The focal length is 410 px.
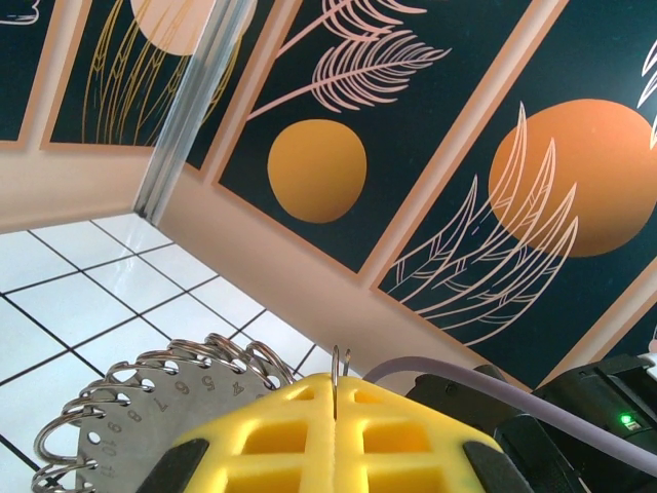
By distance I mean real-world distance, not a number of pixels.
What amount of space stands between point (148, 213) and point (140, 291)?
0.914ft

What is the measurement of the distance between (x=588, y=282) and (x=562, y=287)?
0.122 ft

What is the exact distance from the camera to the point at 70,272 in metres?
0.51

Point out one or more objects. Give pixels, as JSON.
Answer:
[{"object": "thin wire keyring", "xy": [339, 373]}, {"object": "grey numbered plate", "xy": [134, 432]}]

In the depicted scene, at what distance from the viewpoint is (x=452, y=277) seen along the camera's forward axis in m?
0.67

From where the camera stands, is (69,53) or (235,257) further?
(235,257)

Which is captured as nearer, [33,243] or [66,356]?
[66,356]

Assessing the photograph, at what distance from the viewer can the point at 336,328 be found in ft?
2.43

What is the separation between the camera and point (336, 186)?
0.70 m

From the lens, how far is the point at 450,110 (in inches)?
24.44

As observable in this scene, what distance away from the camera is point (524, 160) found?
23.91 inches

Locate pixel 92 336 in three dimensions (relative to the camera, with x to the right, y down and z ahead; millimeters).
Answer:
(-259, 97, 447)

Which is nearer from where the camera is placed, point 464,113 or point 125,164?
point 464,113

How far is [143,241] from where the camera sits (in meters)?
0.66

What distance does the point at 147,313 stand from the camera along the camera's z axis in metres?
0.52

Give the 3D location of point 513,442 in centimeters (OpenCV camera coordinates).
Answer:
(9.2, 9.5, 19.8)

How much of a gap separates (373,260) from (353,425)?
0.64 m

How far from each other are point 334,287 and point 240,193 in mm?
242
